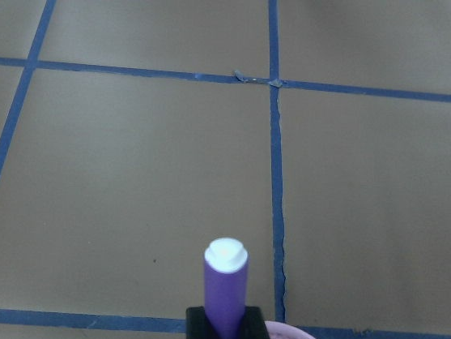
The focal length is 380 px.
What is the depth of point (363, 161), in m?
0.348
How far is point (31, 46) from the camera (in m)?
0.384
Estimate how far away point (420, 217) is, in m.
0.327
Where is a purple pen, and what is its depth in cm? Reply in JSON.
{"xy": [225, 255], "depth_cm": 12.7}
